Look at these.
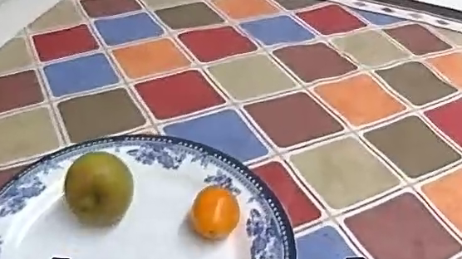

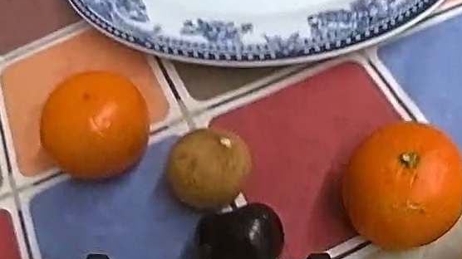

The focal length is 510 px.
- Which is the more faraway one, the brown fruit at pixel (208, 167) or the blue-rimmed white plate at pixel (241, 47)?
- the blue-rimmed white plate
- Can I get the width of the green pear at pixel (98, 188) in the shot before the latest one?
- 0.047 m
